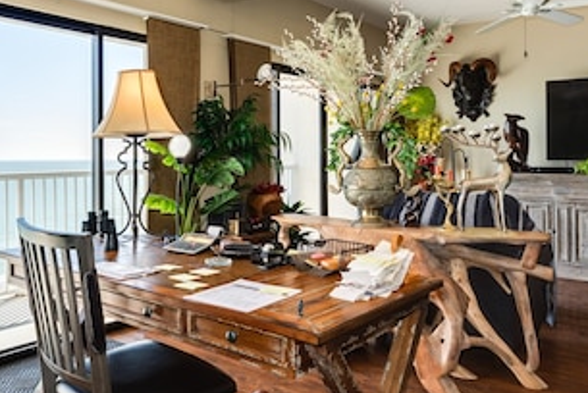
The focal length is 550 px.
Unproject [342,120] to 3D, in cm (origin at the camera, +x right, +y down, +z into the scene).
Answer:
(19, -34, 246)

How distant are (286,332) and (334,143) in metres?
3.86

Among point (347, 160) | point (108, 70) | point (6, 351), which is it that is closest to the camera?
point (347, 160)

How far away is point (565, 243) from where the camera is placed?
18.9 feet

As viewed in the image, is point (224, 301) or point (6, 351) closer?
point (224, 301)

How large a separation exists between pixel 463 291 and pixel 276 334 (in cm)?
182

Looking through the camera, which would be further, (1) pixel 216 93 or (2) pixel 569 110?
(2) pixel 569 110

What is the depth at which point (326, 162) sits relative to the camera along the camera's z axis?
5774mm

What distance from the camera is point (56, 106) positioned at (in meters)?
3.66

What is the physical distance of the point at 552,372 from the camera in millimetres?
3436

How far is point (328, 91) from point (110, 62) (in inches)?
78.9

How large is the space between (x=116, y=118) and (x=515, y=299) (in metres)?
2.36

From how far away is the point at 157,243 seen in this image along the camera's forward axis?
2601mm

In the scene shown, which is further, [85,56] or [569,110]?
[569,110]

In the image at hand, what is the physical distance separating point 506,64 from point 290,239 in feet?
15.8

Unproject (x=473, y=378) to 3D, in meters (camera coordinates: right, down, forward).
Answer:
(0.90, 0.95, 3.28)

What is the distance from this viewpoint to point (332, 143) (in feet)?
17.6

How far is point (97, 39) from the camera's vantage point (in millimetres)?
3442

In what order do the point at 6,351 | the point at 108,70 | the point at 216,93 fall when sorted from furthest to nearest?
the point at 216,93
the point at 108,70
the point at 6,351

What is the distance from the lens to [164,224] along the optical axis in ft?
12.7

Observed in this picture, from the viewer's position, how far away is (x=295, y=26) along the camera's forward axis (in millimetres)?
5206

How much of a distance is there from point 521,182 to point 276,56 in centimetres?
269

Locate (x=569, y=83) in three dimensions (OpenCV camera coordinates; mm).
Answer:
(2600, -1138, 5934)
